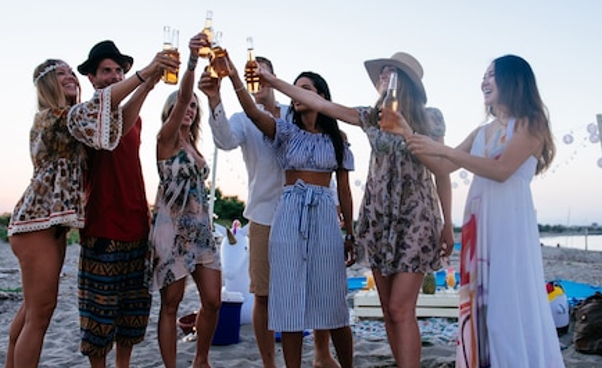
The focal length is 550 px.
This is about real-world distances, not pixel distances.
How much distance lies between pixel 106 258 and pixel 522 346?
2316 mm

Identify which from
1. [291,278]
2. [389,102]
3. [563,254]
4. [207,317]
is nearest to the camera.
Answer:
[389,102]

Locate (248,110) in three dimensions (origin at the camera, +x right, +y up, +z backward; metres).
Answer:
(-0.30, 0.42, -3.22)

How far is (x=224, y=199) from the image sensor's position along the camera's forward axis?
2829cm

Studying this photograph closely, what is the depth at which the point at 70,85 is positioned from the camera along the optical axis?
3166mm

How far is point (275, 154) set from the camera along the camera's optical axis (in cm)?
360

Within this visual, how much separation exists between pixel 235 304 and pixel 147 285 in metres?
1.64

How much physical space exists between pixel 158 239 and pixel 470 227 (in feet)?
6.02

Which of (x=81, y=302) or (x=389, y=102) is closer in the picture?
(x=389, y=102)

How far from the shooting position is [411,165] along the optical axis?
9.95ft

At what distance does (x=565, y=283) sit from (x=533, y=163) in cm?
501

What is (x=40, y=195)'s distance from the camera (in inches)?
115

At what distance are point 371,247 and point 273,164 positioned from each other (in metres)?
1.10

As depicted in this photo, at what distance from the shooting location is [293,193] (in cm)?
321

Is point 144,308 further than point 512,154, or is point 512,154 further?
point 144,308

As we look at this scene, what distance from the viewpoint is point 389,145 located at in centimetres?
304

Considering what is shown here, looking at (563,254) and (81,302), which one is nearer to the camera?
(81,302)

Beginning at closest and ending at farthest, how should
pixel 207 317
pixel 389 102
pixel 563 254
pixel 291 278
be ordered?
pixel 389 102 < pixel 291 278 < pixel 207 317 < pixel 563 254

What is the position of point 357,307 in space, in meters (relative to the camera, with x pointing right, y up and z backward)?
(0.63, -1.39, -6.03)

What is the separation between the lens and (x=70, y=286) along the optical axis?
8493mm

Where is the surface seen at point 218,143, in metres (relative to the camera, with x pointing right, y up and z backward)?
(-0.53, 0.26, -3.65)

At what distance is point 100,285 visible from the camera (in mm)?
3218

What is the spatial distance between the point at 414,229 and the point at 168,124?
163 centimetres
